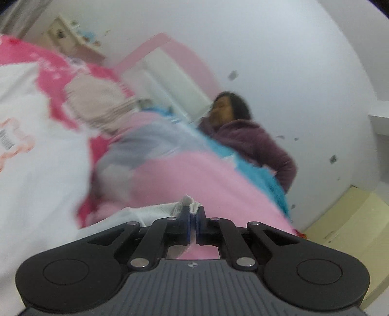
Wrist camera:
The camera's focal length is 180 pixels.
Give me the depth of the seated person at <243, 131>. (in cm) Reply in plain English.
The range from the camera to the seated person at <243, 131> is 82.7 cm.
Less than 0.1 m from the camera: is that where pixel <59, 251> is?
yep
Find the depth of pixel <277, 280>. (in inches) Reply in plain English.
The depth of pixel <277, 280> is 1.8 in.
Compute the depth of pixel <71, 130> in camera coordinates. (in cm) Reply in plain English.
Pixel <71, 130> lies at roughly 40.2 cm from the camera.
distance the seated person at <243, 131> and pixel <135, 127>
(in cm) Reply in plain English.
Taking depth into account, the seated person at <243, 131> and pixel <135, 127> are 58.5 cm apart.
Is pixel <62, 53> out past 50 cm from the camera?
yep
